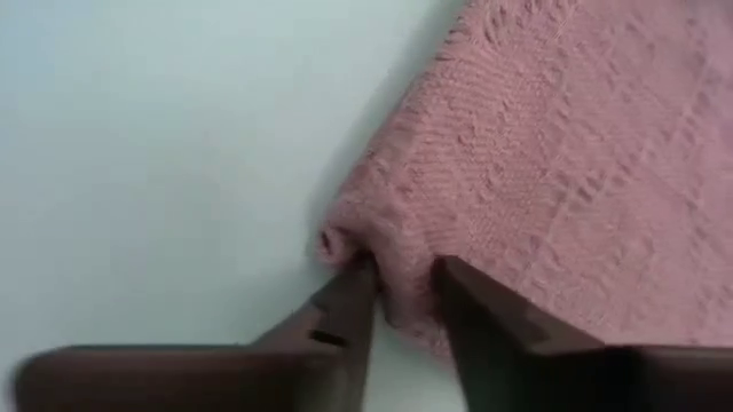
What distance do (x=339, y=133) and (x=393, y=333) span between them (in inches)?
2.28

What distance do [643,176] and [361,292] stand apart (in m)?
0.121

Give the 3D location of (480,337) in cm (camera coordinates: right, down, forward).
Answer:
(2.2, 2.6, 7.4)

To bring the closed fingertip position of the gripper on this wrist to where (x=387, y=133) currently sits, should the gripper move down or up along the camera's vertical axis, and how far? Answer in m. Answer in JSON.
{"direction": "up", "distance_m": 0.040}

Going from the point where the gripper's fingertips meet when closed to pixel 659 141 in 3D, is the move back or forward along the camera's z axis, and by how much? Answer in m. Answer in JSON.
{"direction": "forward", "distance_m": 0.031}

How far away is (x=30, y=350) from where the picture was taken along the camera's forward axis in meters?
0.078

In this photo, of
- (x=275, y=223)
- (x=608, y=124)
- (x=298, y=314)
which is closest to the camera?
(x=298, y=314)

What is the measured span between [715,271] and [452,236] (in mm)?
115

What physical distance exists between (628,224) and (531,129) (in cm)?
5.1

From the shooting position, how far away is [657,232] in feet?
0.447

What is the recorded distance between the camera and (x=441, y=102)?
0.110 metres

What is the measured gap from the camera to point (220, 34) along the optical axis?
0.097 m

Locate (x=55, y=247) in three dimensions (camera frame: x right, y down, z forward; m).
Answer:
(-0.069, 0.009, 0.081)

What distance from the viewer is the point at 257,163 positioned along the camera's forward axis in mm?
96

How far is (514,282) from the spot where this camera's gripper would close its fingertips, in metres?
0.035

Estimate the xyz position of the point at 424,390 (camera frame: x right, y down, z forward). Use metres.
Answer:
(0.016, 0.051, 0.103)

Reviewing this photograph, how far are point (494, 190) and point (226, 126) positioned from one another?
8.1 cm

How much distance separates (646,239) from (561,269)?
42mm

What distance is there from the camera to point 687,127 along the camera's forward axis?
0.144 m

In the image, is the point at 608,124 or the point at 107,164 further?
the point at 608,124

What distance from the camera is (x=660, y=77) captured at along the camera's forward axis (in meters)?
0.142

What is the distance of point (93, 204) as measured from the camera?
3.30 inches

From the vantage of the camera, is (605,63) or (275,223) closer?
(275,223)

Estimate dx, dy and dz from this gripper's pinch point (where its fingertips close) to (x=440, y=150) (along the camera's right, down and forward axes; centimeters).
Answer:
(1.1, -3.6, 0.1)

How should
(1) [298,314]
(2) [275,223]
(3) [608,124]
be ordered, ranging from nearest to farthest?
(1) [298,314] < (2) [275,223] < (3) [608,124]

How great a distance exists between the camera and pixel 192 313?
0.088 m

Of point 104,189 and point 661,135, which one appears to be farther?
point 661,135
